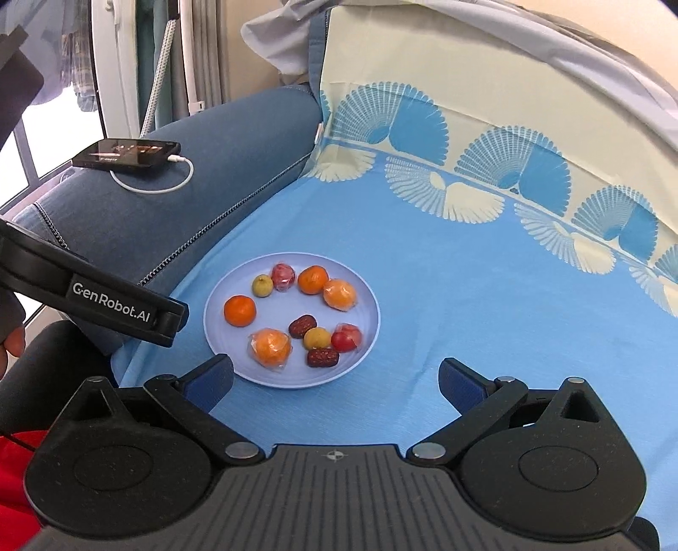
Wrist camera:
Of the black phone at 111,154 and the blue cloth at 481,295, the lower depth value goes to the black phone.
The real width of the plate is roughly 20 centimetres.
